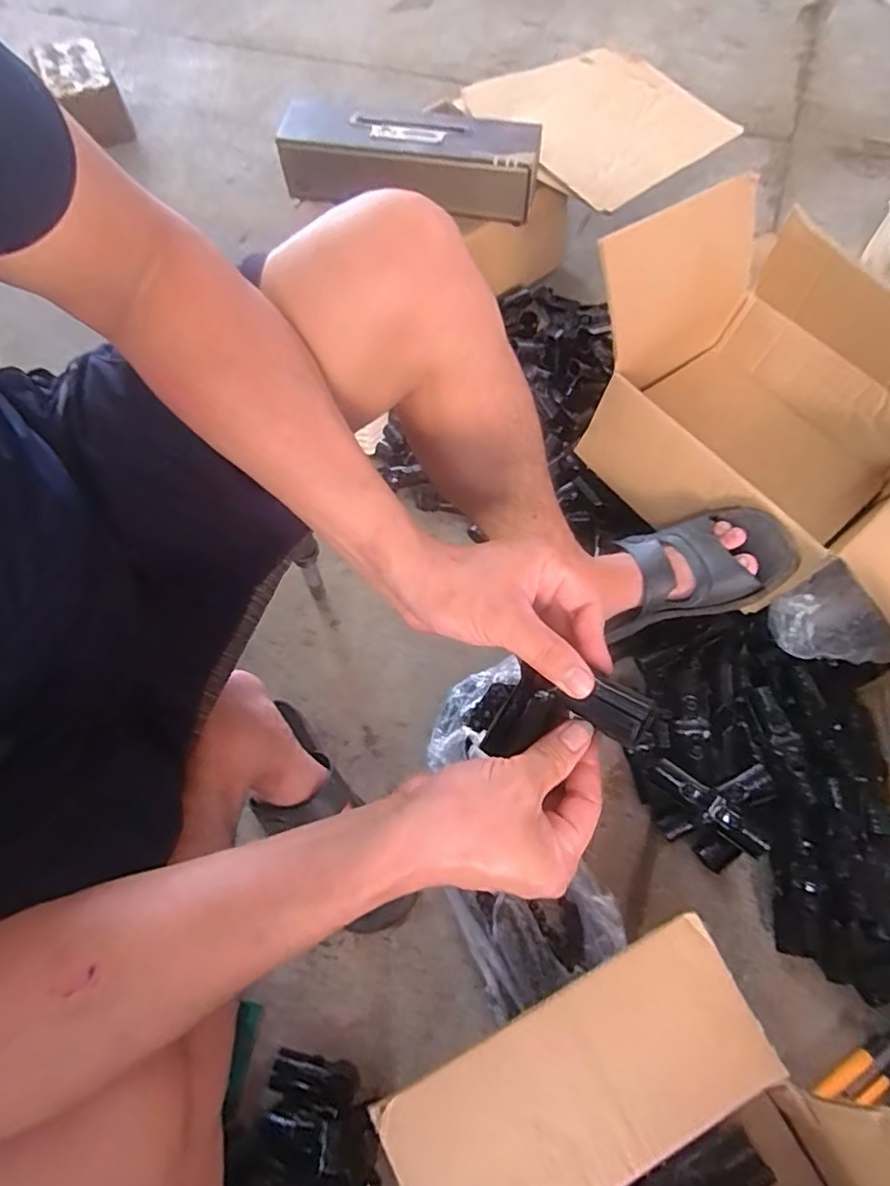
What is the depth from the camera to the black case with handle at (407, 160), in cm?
84.3
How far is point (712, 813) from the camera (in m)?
0.603
